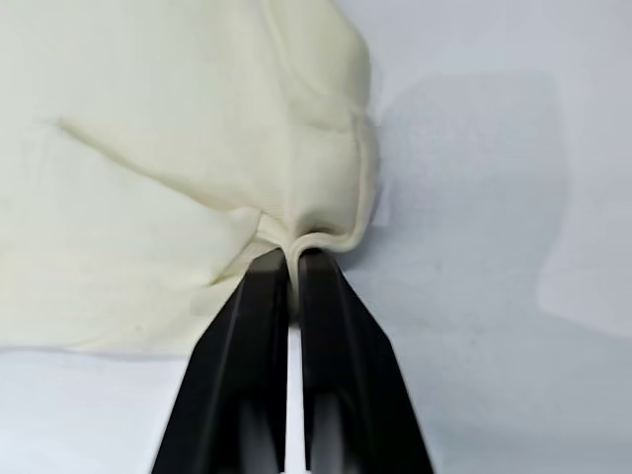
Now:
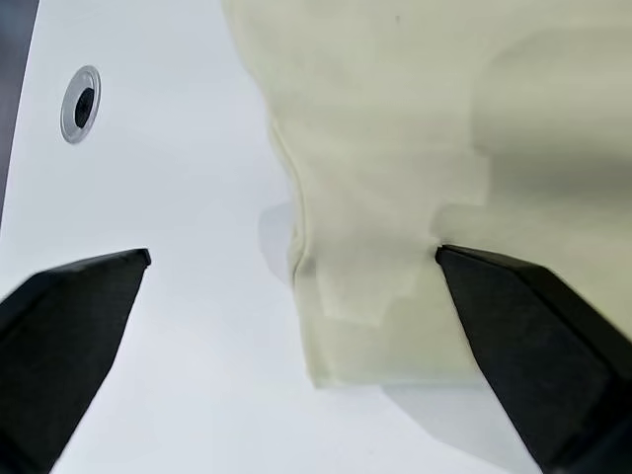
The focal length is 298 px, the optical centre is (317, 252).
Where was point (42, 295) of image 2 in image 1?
on the gripper
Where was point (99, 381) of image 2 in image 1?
on the gripper
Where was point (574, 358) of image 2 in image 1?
on the gripper
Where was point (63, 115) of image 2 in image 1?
out of view
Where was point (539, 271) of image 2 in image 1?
on the gripper
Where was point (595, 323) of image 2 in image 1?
on the gripper
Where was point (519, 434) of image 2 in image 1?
on the gripper
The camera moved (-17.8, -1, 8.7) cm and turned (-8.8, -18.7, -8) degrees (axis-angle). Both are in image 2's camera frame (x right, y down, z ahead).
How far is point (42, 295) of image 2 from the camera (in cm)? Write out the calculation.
Match in image 1: it moves with the camera, so can't triangulate
Estimated depth ≈ 6.0 cm
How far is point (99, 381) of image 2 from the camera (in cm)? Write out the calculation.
Match in image 1: it moves with the camera, so can't triangulate
Estimated depth ≈ 7.7 cm
